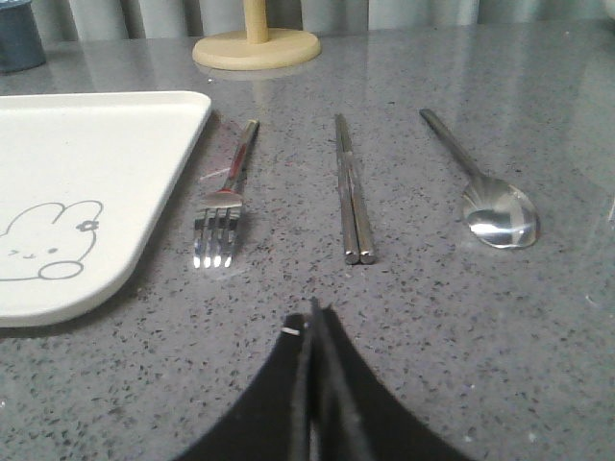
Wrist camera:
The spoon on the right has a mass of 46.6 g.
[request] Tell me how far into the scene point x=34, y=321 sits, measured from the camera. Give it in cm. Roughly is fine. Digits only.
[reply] 19
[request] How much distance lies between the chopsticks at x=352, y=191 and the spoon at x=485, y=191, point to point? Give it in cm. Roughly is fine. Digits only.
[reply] 7
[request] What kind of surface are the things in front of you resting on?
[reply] They are resting on a grey, speckled surface that looks like stone.
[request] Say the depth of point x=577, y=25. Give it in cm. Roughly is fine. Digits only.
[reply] 61
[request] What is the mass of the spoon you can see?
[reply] The spoon has a mass of 46.6 g.
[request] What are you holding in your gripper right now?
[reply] I don't see anything held in my gripper.
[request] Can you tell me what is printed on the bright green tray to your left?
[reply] The tray on the left is white rather than green, and it has a simple line drawing of an animal's face on it.
